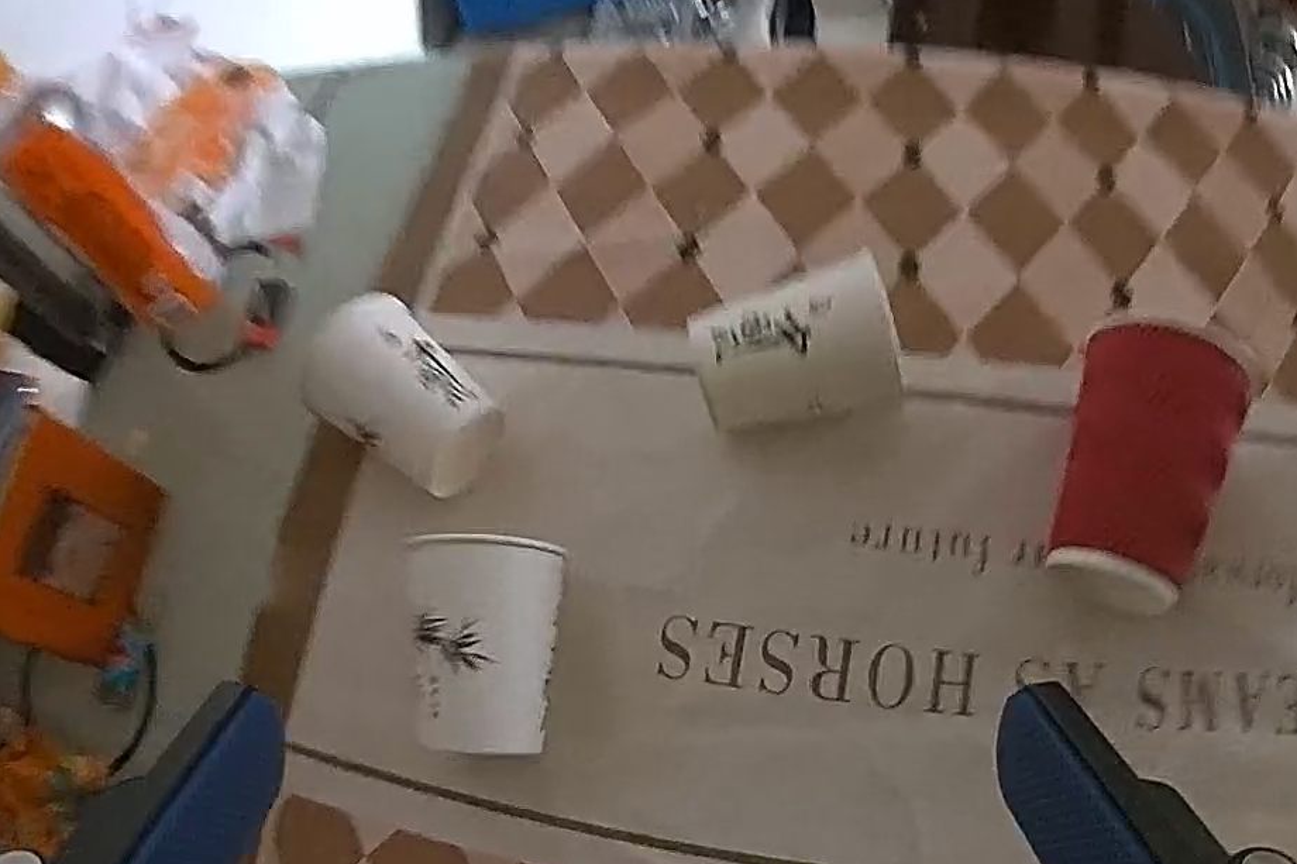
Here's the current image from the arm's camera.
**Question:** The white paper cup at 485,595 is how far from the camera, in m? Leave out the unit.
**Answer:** 0.337

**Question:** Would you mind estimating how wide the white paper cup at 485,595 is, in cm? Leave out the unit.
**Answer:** 5.8

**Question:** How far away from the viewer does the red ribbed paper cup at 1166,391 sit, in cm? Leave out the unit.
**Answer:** 31.0

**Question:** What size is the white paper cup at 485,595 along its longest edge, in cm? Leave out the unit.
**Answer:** 8.9

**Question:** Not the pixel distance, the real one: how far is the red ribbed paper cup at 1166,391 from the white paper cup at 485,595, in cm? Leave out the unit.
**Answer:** 29.2

